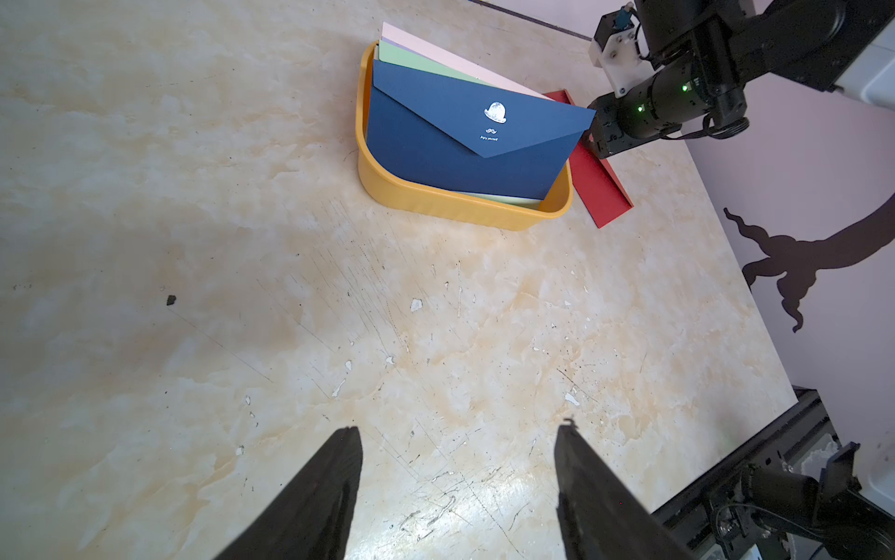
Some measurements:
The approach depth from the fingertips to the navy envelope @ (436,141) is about 24.6 centimetres.
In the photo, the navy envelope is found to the left of the gripper.
